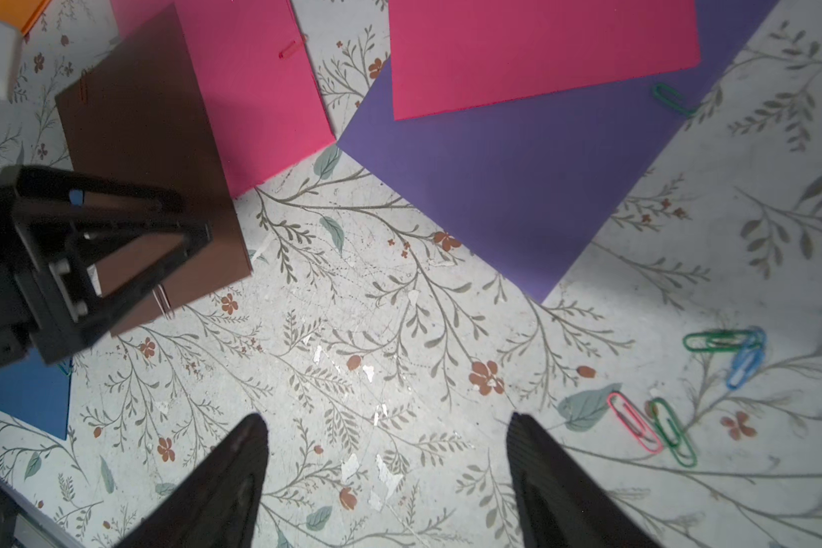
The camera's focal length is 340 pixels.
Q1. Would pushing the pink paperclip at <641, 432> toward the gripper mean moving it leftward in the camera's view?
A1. yes

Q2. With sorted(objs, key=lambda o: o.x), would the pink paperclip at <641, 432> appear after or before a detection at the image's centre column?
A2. after

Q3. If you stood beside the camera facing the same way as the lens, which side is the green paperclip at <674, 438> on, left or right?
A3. right

